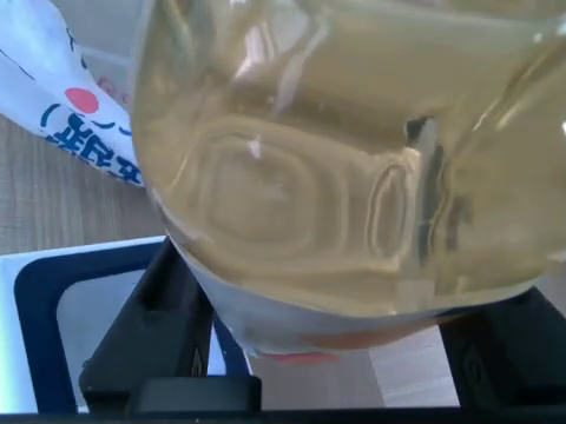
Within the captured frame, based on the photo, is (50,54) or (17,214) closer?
(50,54)

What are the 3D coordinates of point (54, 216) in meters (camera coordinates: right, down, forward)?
(-0.131, 0.002, 0.218)

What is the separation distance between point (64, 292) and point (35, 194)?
0.328 ft

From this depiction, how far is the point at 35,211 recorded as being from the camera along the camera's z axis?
0.691 feet

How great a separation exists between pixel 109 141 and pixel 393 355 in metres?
0.390

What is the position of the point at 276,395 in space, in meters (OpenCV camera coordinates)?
(-0.005, 0.145, 0.303)

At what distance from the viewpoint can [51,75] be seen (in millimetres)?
156

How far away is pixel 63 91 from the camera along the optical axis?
0.531ft

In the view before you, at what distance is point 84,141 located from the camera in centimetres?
18.8

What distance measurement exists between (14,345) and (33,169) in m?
0.126

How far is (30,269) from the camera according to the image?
135 mm

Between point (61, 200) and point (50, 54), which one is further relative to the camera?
point (61, 200)

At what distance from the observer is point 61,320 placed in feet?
0.462

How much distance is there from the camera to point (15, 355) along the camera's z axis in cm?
12.8

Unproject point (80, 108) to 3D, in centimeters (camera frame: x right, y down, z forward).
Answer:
(-9.0, -4.6, 17.0)

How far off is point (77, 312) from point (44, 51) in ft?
0.339

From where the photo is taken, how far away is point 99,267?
0.495 feet

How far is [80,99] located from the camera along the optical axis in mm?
167

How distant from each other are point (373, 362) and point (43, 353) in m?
0.399

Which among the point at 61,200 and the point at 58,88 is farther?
the point at 61,200

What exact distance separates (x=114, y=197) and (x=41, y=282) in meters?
0.127
